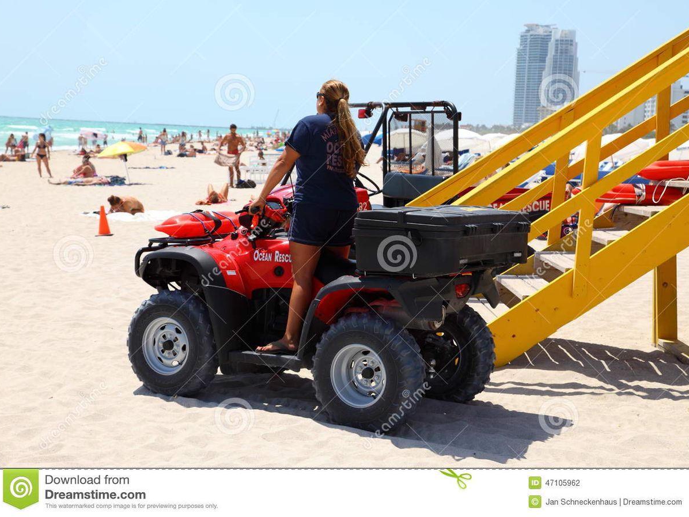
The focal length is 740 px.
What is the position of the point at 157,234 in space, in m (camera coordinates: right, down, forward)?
(-3.42, -0.44, 13.53)

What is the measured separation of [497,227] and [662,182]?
3225mm

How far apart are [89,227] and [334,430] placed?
417 inches

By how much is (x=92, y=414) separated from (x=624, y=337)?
509 centimetres

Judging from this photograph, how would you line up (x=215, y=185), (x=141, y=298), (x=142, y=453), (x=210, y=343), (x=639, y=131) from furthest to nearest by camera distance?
(x=215, y=185) → (x=141, y=298) → (x=639, y=131) → (x=210, y=343) → (x=142, y=453)

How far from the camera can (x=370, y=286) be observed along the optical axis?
14.2ft

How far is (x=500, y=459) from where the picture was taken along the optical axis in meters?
4.14

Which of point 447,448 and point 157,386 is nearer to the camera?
point 447,448

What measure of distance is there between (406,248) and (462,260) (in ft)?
1.07

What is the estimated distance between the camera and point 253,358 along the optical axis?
4960 millimetres

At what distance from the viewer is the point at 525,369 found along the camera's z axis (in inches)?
246

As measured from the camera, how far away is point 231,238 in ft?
17.3

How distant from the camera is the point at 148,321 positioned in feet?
17.2

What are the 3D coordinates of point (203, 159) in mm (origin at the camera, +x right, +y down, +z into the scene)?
(-8527, -5974, 44612)

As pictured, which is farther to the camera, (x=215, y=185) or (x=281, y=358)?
(x=215, y=185)

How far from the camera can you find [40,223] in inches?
555

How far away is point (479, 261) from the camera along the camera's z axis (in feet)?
14.5

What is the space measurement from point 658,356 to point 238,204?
12.8 m

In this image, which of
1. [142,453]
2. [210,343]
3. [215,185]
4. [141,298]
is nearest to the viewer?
[142,453]

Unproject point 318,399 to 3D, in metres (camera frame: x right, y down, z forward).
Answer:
(-0.16, 0.88, 4.64)

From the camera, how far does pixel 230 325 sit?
5.05 metres

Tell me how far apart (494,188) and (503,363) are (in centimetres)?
134

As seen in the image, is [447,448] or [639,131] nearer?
[447,448]
